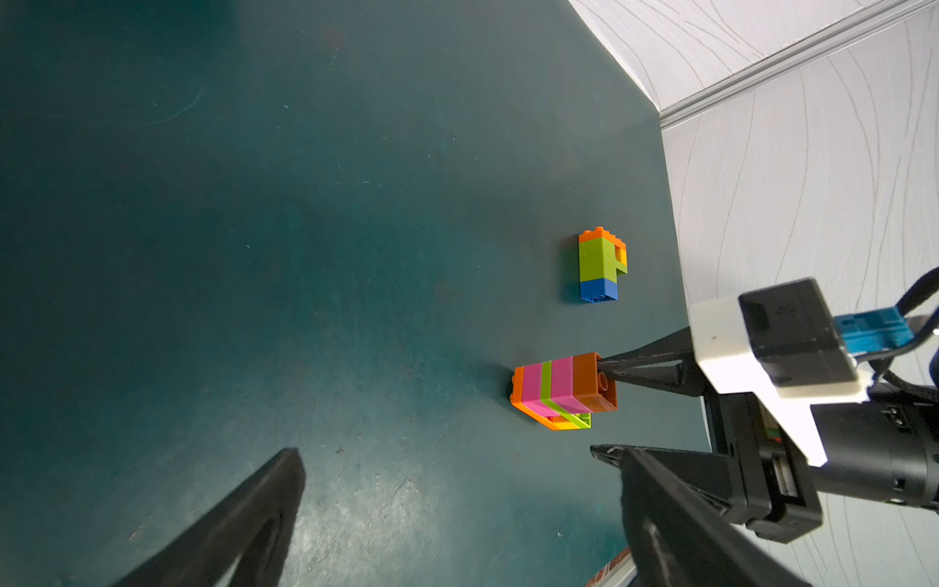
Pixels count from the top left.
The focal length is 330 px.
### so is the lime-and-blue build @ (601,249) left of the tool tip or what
no

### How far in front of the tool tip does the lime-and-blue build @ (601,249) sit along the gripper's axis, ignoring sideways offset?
11.5 in

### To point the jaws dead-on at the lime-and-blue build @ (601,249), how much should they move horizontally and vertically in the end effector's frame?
right 6.2 in and down 1.9 in

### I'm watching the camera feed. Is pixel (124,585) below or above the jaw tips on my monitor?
below

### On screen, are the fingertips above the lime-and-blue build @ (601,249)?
no

